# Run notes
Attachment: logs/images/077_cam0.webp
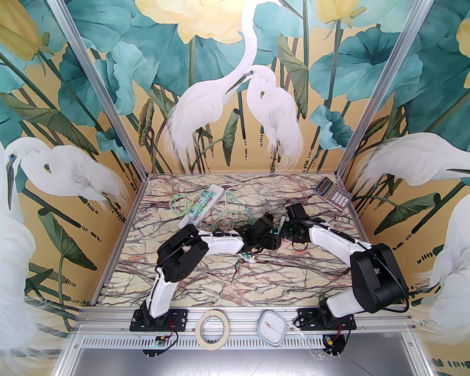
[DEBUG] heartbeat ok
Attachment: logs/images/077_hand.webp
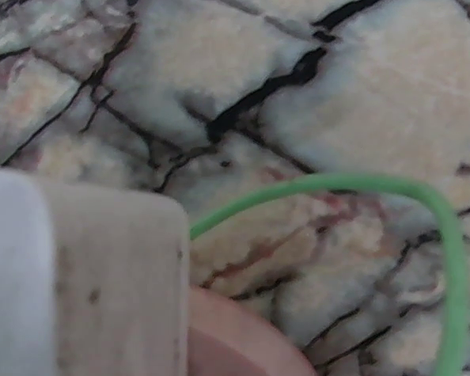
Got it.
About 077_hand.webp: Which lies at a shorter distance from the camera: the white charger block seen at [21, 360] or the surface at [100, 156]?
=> white charger block seen at [21, 360]
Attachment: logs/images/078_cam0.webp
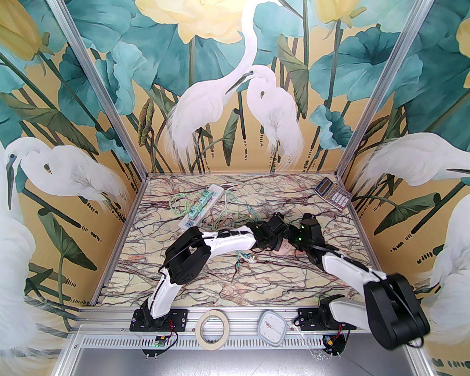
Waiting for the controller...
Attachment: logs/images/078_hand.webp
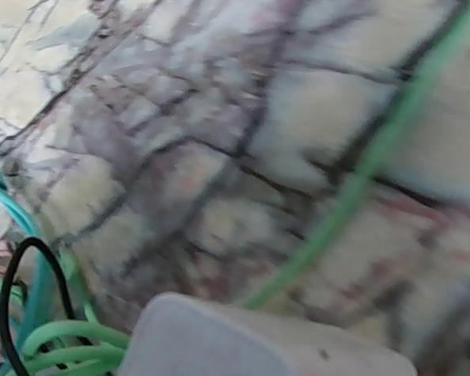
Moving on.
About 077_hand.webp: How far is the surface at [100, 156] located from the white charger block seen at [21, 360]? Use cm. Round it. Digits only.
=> 10
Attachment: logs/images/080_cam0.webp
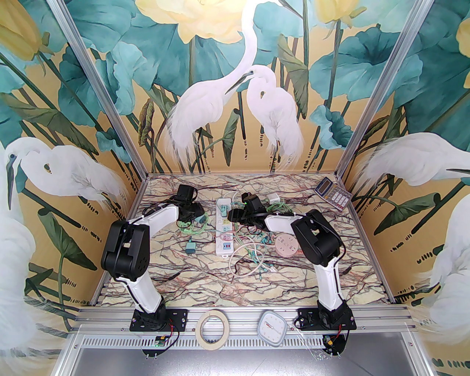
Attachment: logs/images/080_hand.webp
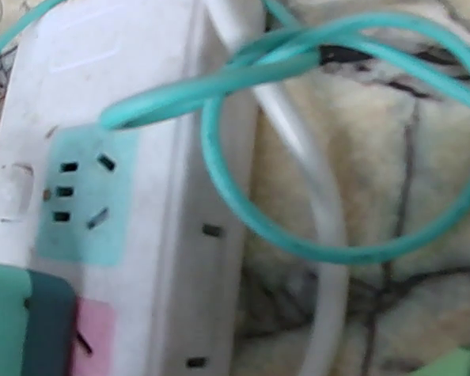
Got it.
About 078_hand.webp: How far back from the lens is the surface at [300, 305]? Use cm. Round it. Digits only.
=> 16
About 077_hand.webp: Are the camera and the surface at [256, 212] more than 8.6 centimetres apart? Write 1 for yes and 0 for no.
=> 1
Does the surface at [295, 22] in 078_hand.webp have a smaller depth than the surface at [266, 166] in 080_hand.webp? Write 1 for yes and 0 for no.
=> 0
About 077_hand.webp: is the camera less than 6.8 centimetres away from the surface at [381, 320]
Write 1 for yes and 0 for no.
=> 0
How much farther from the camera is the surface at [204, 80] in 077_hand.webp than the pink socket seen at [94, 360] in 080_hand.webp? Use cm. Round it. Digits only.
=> 3
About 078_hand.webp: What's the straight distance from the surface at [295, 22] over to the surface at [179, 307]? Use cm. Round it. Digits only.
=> 13
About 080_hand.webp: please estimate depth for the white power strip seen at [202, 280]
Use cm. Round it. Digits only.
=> 11
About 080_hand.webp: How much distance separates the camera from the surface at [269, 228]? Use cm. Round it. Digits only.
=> 12
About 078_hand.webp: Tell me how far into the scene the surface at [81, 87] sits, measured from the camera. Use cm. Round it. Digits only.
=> 25
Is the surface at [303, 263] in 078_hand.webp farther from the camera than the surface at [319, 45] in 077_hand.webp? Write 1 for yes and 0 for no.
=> 1
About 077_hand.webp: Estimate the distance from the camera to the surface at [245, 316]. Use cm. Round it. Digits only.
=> 12
